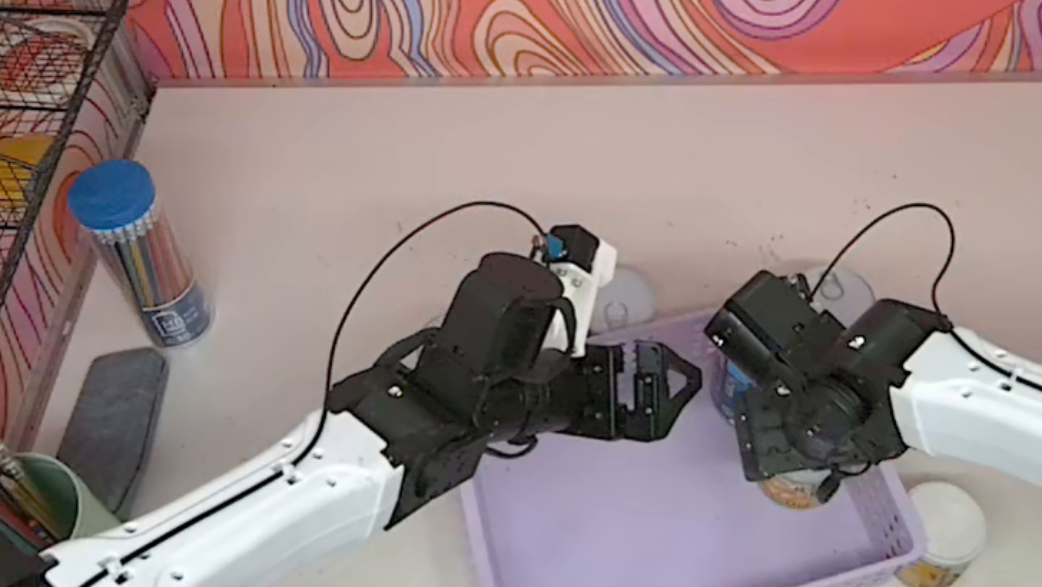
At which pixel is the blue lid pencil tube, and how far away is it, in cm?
(179, 311), 97.1 cm
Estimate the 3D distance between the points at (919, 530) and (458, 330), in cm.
42.7
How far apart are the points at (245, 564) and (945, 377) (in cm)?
37.6
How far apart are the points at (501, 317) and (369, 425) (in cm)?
9.6
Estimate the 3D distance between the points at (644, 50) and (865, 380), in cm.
70.3
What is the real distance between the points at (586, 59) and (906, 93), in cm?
38.2
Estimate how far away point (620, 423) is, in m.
0.715
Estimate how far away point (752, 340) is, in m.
0.703
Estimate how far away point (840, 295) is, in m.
0.974
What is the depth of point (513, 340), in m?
0.643
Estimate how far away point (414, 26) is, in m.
1.210
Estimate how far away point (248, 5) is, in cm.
117.9
